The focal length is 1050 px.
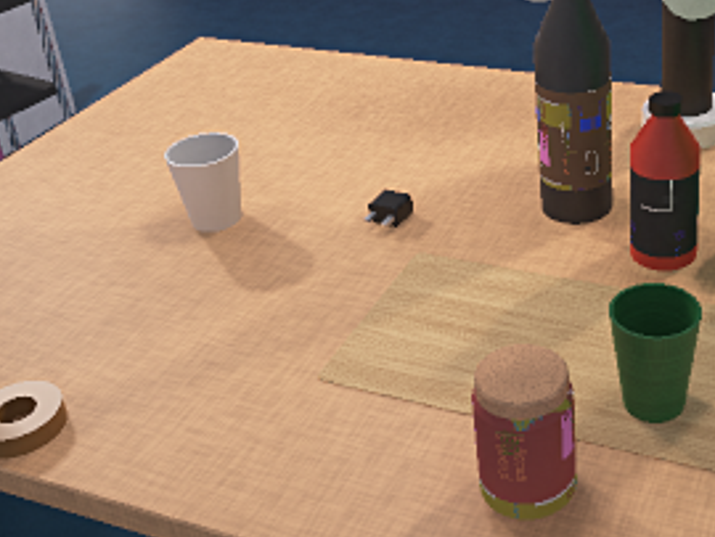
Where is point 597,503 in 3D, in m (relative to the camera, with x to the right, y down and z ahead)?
(0.173, 0.170, 0.767)

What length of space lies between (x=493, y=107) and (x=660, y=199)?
41.9 centimetres

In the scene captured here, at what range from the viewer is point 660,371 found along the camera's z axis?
78.3 cm

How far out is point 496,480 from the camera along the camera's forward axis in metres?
0.75

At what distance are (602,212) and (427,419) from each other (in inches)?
13.09

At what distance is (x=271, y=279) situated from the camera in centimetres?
106.5

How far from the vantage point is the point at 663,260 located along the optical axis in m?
0.98

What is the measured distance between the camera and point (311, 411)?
0.90 meters

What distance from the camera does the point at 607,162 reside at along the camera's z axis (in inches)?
41.16

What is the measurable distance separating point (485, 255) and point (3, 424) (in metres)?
0.45

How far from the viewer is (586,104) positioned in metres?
0.99

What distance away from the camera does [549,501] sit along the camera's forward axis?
0.75 metres

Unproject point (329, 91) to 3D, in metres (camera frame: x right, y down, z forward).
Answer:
(-0.038, -0.238, 1.420)
